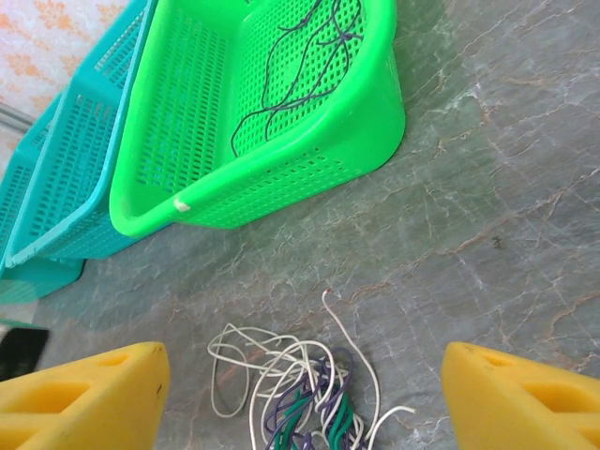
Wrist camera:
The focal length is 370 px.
[request] With depth held fixed, what translation aligns the gripper with the green basket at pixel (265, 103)?
[reply] 0.039 metres left and 0.018 metres up
[request] would 0.2 metres of forward travel leave the gripper short of the green basket
[reply] yes
